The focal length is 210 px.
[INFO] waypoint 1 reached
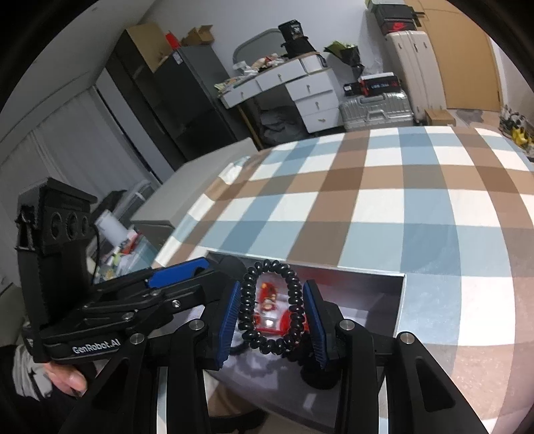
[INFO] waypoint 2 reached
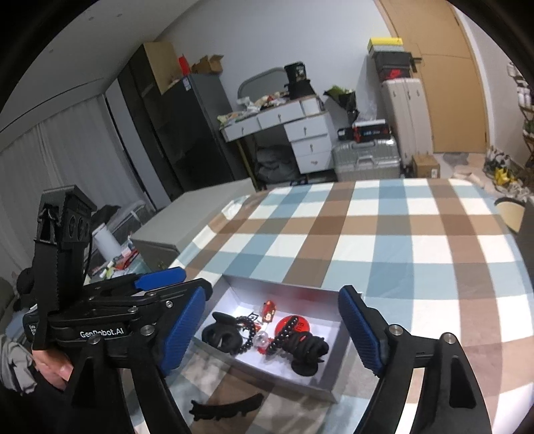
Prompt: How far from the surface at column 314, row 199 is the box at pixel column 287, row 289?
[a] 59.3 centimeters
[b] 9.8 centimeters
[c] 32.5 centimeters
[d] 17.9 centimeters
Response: c

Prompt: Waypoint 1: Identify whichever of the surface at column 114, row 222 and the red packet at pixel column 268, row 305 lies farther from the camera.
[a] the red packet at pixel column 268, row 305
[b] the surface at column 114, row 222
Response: b

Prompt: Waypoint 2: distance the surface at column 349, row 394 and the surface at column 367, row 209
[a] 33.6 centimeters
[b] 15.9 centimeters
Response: a

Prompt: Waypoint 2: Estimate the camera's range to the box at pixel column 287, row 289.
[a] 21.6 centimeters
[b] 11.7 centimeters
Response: a

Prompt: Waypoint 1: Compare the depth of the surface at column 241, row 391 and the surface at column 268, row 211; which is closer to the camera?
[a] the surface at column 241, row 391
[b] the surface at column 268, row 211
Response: a

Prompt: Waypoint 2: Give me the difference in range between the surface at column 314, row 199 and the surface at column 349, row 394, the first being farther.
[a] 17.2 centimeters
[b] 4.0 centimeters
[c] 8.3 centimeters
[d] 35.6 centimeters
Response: d

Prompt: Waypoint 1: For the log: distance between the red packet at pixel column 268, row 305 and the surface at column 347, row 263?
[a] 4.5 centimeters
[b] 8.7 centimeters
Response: b

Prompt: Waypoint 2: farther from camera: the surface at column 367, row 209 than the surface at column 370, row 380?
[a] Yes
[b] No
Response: a

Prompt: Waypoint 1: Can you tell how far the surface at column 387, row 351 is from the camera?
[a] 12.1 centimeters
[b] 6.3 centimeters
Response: b

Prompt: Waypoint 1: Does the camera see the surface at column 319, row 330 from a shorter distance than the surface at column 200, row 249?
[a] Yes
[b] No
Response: a

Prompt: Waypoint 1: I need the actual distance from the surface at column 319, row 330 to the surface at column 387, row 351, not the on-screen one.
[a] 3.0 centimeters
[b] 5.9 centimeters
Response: a

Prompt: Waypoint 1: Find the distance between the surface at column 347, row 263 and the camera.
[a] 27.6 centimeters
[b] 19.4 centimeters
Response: b

